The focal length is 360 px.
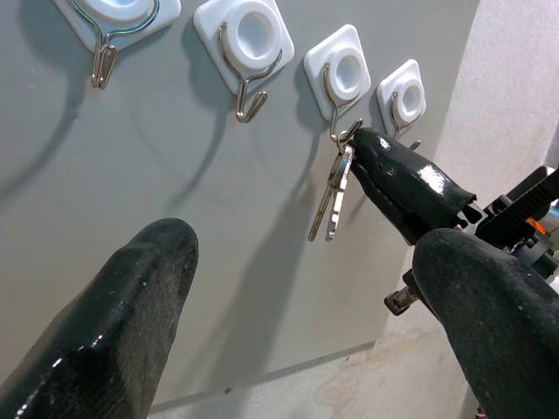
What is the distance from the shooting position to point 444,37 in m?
0.256

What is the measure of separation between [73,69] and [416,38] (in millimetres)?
206

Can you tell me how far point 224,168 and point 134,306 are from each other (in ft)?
0.420

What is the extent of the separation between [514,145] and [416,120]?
0.199 m

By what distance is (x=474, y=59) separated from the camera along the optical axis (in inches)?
11.56

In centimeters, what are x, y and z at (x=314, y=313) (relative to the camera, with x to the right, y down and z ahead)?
(2.1, 7.6, 26.0)

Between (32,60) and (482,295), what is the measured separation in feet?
0.519

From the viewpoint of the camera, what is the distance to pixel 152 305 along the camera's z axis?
0.069 meters

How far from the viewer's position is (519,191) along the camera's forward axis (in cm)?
16.4

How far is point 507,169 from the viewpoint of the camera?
0.398 metres

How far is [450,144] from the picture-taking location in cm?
31.0

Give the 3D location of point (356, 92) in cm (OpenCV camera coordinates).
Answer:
(4.3, -7.1, 21.5)

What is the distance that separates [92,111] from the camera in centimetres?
14.3

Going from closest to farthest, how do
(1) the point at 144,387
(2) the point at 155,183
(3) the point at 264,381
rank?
(1) the point at 144,387 → (2) the point at 155,183 → (3) the point at 264,381

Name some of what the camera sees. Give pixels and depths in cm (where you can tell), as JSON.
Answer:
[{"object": "keys", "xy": [332, 195]}, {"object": "grey panel", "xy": [175, 183], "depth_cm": 17.1}]

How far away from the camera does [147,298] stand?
67mm

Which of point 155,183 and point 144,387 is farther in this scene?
point 155,183

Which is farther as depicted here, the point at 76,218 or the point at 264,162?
the point at 264,162
